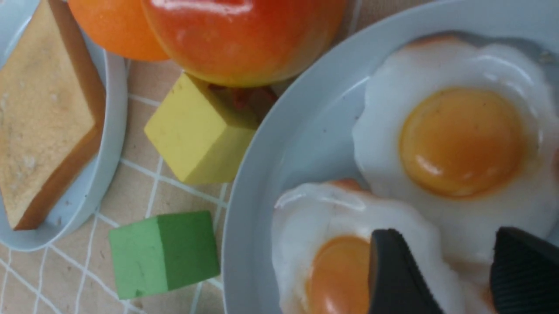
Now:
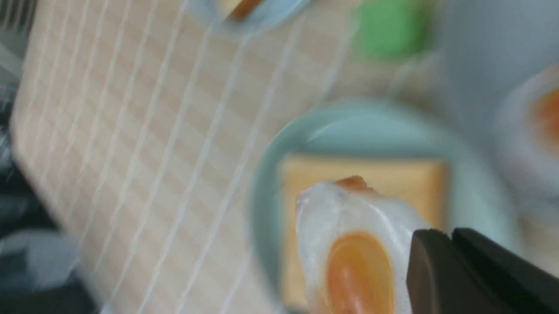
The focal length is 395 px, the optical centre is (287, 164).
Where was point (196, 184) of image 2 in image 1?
out of view
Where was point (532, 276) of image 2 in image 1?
on the gripper
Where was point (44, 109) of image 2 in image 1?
out of view
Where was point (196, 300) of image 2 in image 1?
out of view
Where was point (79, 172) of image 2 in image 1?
out of view
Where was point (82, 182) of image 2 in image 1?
out of view
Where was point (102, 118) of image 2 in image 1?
out of view
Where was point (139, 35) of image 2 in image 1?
out of view
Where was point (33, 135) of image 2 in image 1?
out of view
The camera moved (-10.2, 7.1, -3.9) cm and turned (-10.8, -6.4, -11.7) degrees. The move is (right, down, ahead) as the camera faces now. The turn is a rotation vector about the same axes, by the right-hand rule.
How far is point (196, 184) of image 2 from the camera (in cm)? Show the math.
Same point in image 1: out of view, so can't triangulate
Depth by eye ≈ 42.0 cm
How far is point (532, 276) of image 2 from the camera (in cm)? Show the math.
Same point in image 1: it moves with the camera, so can't triangulate
Depth by eye ≈ 8.2 cm
